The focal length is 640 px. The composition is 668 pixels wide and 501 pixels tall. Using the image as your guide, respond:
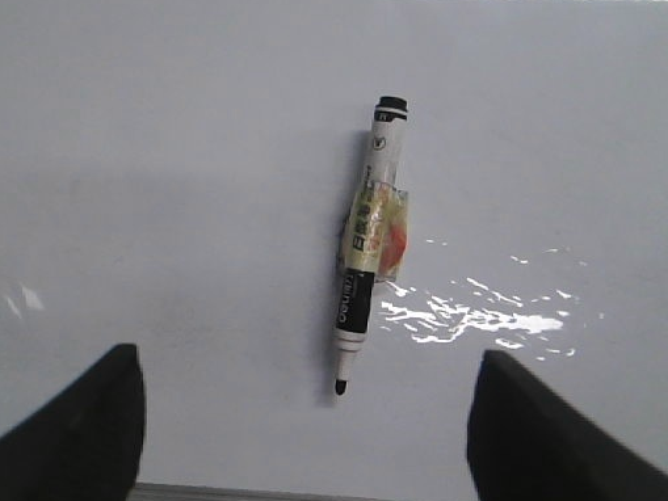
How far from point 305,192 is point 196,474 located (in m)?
0.143

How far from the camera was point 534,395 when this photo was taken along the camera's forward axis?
98 mm

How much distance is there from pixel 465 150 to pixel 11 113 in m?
0.223

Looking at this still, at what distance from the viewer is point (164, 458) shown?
12.22 inches

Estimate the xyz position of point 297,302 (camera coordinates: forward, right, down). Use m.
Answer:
(0.314, -0.018, 0.025)

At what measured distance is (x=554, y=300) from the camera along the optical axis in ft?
1.044

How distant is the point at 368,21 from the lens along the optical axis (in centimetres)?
31.8

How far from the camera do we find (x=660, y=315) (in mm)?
320

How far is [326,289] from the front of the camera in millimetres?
315

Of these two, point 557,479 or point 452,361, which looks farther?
point 452,361

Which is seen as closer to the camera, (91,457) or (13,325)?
(91,457)

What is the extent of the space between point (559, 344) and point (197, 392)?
0.174 metres

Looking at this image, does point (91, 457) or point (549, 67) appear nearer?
point (91, 457)

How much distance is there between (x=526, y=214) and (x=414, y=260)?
5.9cm

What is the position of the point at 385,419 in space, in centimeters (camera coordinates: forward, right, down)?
(31.4, 2.4, 7.9)

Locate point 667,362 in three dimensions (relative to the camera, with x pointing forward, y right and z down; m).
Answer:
(0.319, 0.158, 0.053)

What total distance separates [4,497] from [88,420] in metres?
0.019

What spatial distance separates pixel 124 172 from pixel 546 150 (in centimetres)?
20.7

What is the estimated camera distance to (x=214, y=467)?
1.021 feet

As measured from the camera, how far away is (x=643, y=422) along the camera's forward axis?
31.9 centimetres

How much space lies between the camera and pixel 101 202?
311mm
